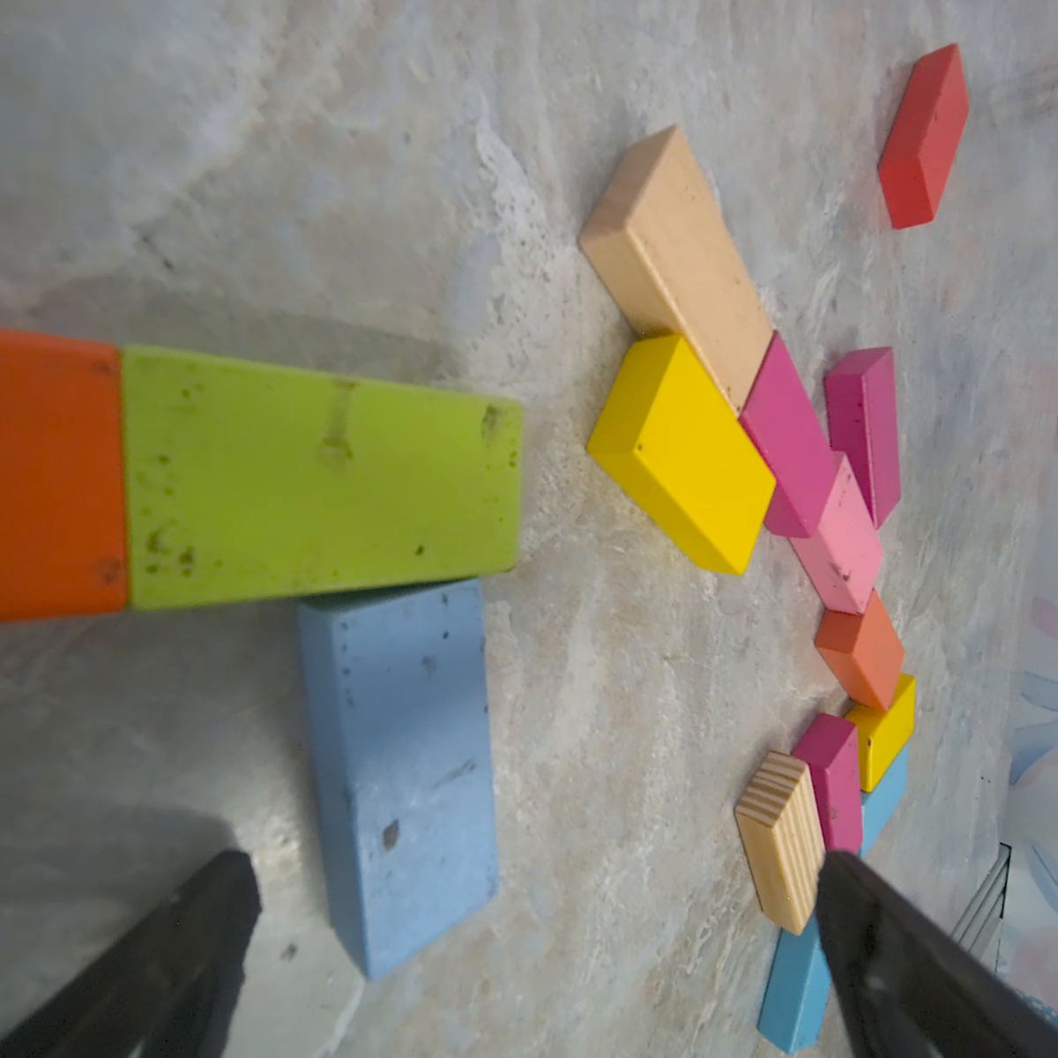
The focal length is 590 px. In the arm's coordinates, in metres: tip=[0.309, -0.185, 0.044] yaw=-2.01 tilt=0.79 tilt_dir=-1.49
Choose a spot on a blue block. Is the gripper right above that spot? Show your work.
Blue block: pixel (394, 648)
Where the gripper would land: (479, 828)
Gap right in the picture ≈ -0.017 m
Gap up in the picture ≈ 0.035 m
Picture right, in the arm's axes = (cos(yaw), sin(yaw)) = (cos(-2.01), sin(-2.01)) = (-0.425, -0.905)
Picture up, in the arm's axes = (-sin(yaw), cos(yaw)) = (0.905, -0.425)
Move = gap right · picture right + gap up · picture up = -0.017 · (-0.425, -0.905) + 0.035 · (0.905, -0.425) = (0.039, 0.001) m
Target = tip + move = (0.309, -0.185) + (0.039, 0.001) = (0.348, -0.184) m
Distance to move = √(0.039² + 0.001²) = 0.039 m
Lined up (within 0.02 m)? 0.039 ≥ 0.02, so no
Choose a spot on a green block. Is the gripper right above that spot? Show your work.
Green block: pixel (306, 482)
Where the gripper would land: (479, 828)
Gap right in the picture ≈ -0.030 m
Gap up in the picture ≈ 0.059 m
Picture right, in the arm's axes = (cos(yaw), sin(yaw)) = (cos(-2.01), sin(-2.01)) = (-0.425, -0.905)
Picture up, in the arm's axes = (-sin(yaw), cos(yaw)) = (0.905, -0.425)
Move = gap right · picture right + gap up · picture up = -0.030 · (-0.425, -0.905) + 0.059 · (0.905, -0.425) = (0.066, 0.002) m
Target = tip + move = (0.309, -0.185) + (0.066, 0.002) = (0.375, -0.183) m
Distance to move = √(0.066² + 0.002²) = 0.066 m
Lined up (within 0.02 m)? 0.066 ≥ 0.02, so no
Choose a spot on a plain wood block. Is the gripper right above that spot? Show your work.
Plain wood block: pixel (659, 248)
Where the gripper would land: (479, 828)
Gap right in the picture ≈ 0.046 m
Gap up in the picture ≈ 0.104 m
Picture right, in the arm's axes = (cos(yaw), sin(yaw)) = (cos(-2.01), sin(-2.01)) = (-0.425, -0.905)
Picture up, in the arm's axes = (-sin(yaw), cos(yaw)) = (0.905, -0.425)
Move = gap right · picture right + gap up · picture up = 0.046 · (-0.425, -0.905) + 0.104 · (0.905, -0.425) = (0.075, -0.086) m
Target = tip + move = (0.309, -0.185) + (0.075, -0.086) = (0.384, -0.271) m
Distance to move = √(0.075² + (-0.086)²) = 0.114 m
Lined up (within 0.02 m)? 0.114 ≥ 0.02, so no
